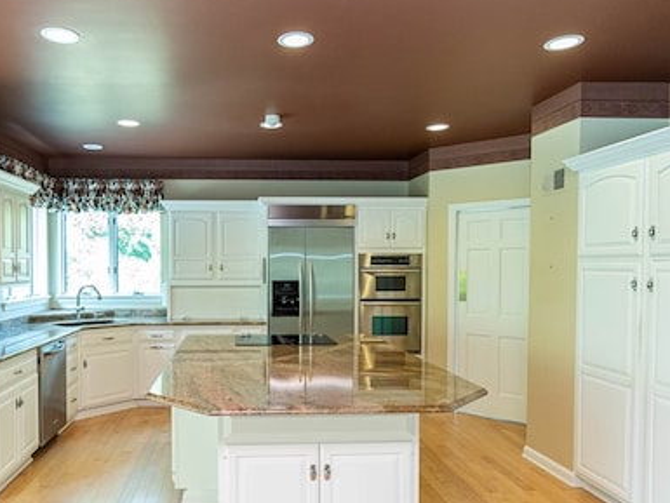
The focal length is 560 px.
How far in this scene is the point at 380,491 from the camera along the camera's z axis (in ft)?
8.21

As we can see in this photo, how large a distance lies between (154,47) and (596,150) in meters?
2.64

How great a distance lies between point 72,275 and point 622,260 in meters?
5.19

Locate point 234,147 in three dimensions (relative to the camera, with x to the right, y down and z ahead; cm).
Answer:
(-102, -103, 556)

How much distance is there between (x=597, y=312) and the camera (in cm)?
363

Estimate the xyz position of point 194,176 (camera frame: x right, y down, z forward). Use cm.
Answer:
(-158, -83, 613)

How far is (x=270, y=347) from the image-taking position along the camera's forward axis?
3.71m

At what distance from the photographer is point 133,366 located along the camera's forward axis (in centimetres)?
536

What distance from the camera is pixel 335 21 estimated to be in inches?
107

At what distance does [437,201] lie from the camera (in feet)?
19.2

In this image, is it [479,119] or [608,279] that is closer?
[608,279]

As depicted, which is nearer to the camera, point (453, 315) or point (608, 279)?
point (608, 279)

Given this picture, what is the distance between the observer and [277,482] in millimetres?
2419

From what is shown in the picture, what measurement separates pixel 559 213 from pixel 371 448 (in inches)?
92.2

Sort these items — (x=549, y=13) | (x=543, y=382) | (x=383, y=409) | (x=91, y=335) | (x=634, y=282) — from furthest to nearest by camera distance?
(x=91, y=335) > (x=543, y=382) > (x=634, y=282) > (x=549, y=13) > (x=383, y=409)

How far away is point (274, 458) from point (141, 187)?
14.0 ft

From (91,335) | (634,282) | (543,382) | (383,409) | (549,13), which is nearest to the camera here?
(383,409)

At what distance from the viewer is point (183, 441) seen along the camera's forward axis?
126 inches

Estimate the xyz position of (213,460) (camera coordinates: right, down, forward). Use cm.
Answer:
(-73, 124, 319)

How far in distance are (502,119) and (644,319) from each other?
211 centimetres

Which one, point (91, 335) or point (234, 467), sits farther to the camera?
point (91, 335)

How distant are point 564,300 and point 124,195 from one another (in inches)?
171

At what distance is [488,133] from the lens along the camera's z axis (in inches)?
206
